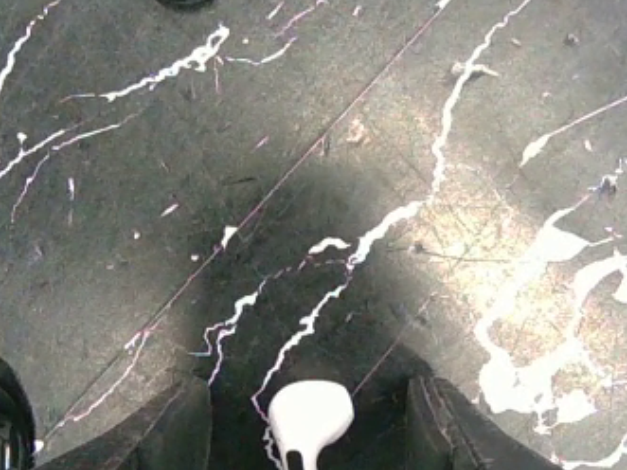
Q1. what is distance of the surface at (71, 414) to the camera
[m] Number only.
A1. 0.153

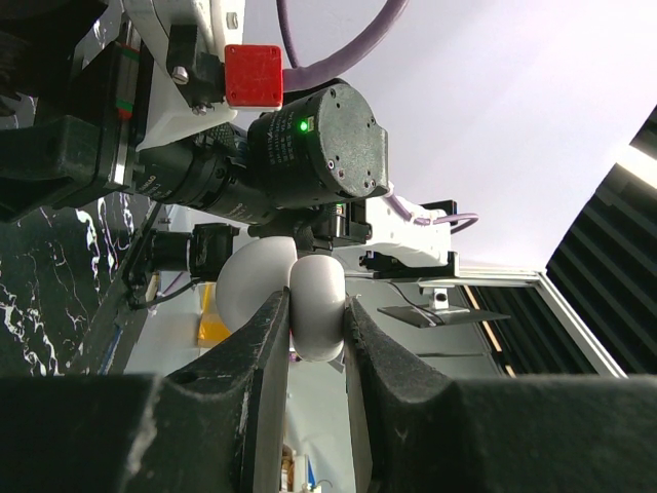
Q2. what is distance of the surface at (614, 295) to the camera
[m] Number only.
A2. 2.070

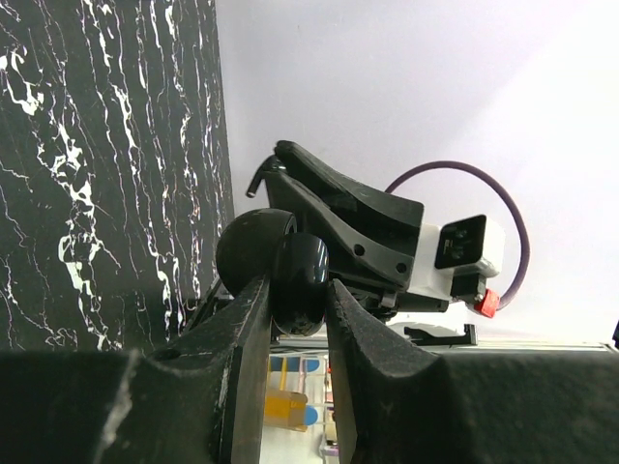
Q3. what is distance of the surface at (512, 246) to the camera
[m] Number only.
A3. 0.861

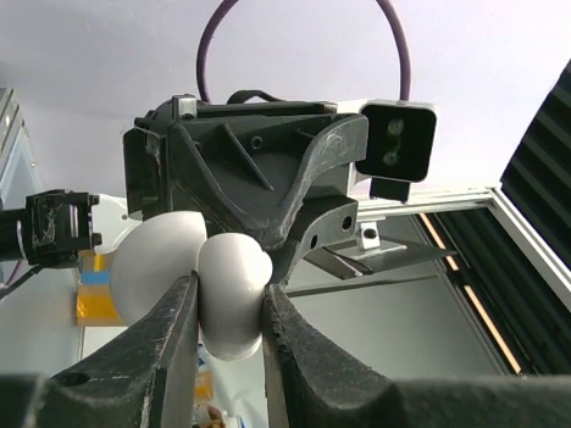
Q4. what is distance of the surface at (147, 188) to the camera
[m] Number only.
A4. 0.349

